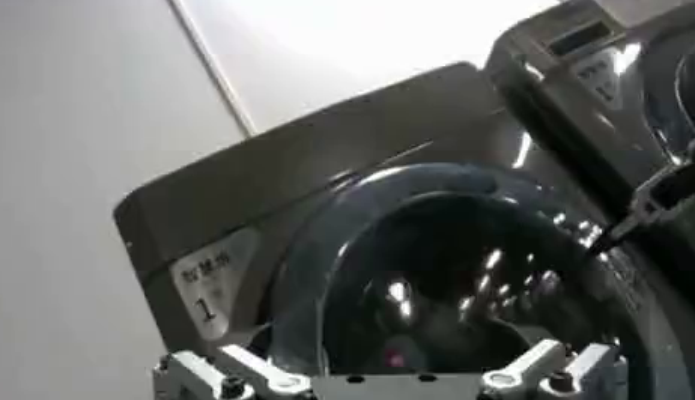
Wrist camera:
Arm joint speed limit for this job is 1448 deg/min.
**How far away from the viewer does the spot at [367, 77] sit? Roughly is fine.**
~204 cm.

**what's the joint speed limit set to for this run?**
The joint speed limit is 1448 deg/min.

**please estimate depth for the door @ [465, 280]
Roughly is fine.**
~70 cm.

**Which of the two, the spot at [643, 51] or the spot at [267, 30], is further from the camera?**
The spot at [267, 30].

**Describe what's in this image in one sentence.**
A gripper is in front of a dark grey front-loading laundry machine with a round glass door, with a similar machine beside it and a pale wall behind.

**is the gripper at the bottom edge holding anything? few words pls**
Nothing visible in its grip

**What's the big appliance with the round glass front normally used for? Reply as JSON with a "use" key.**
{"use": "washing or drying clothes"}

